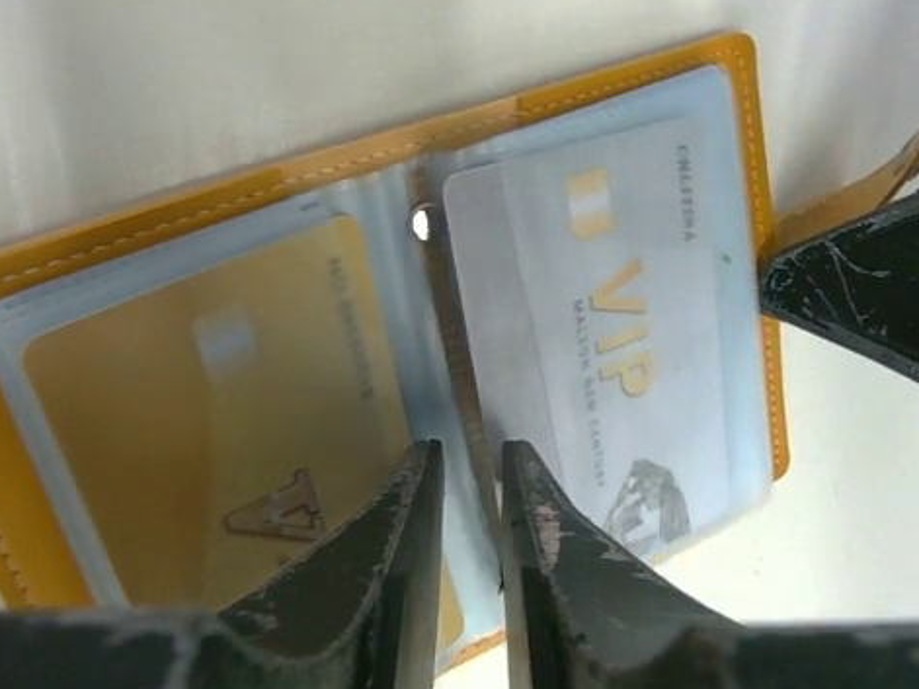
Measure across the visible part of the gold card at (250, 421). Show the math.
Physical span ≈ 5.0 cm
Opposite edges: (80, 491), (392, 363)
Apparent span = √((392 - 80)² + (491 - 363)²) = 337 px
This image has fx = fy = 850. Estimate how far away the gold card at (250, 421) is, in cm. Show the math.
Depth = focal length · physical span / apparent span = 850 · 5.0 / 337 = 12.6 cm
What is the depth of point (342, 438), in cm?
13.8
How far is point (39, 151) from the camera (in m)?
0.11
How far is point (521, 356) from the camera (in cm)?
15.2
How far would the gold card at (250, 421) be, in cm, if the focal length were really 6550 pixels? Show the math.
Depth = focal length · physical span / apparent span = 6550 · 5.0 / 337 = 97.2 cm
